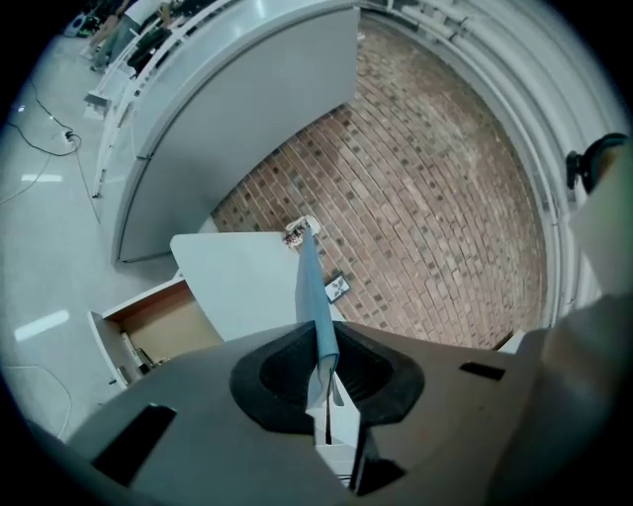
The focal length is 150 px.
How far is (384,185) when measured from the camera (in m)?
0.685

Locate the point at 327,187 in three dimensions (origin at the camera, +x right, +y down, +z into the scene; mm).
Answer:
(39, -326, 730)

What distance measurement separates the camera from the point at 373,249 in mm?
743

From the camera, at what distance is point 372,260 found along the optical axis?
751 millimetres

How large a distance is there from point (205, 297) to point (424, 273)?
92.3cm

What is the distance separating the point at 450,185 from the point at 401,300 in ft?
2.302

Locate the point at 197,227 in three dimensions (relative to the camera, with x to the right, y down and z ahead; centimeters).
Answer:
(-79.1, -14.8, 79.9)

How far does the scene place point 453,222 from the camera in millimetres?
649

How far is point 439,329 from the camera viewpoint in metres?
0.742

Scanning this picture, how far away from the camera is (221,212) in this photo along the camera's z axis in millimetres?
845

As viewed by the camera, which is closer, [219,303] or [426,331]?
[219,303]

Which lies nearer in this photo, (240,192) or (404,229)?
(404,229)

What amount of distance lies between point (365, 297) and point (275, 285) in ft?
1.749

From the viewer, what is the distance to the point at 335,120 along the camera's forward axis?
662 mm

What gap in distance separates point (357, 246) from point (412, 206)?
358 mm

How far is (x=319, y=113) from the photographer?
0.582 metres

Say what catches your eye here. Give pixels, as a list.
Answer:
- open drawer [147,331]
- blue folder [313,296]

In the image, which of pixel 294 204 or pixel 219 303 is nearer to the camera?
pixel 219 303
